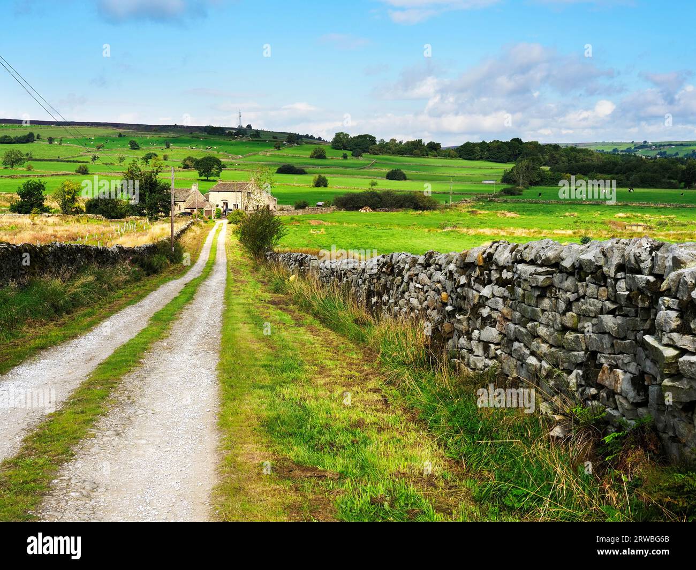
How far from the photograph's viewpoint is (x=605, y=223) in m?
60.8

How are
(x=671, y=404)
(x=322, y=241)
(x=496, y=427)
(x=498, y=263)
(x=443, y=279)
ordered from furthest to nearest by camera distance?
1. (x=322, y=241)
2. (x=443, y=279)
3. (x=498, y=263)
4. (x=496, y=427)
5. (x=671, y=404)

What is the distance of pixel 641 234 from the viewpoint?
46938mm

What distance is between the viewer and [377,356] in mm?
10836

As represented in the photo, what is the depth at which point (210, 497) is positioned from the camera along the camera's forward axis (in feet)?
16.2

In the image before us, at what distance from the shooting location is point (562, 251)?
6.34 meters

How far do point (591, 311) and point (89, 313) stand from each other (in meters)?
15.1

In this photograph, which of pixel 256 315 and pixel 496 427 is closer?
pixel 496 427

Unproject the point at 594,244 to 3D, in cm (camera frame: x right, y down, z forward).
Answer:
(278, -46, 584)

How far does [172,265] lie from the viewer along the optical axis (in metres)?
36.9

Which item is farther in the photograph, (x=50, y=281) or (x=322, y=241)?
(x=322, y=241)

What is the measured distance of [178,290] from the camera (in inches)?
958

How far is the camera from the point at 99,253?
77.0 feet

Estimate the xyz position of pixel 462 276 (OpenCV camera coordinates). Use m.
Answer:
(1.99, -0.15, 8.98)

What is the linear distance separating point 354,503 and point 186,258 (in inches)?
1541

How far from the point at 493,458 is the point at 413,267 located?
6.57m

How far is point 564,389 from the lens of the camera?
5.93 meters

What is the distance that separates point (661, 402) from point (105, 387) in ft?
26.1

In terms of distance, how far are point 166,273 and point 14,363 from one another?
2273cm

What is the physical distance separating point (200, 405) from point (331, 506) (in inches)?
143

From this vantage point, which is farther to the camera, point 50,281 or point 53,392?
point 50,281

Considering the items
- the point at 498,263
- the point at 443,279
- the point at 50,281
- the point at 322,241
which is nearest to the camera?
the point at 498,263

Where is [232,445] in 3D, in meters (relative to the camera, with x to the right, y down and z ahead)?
(-1.41, 1.95, 6.30)
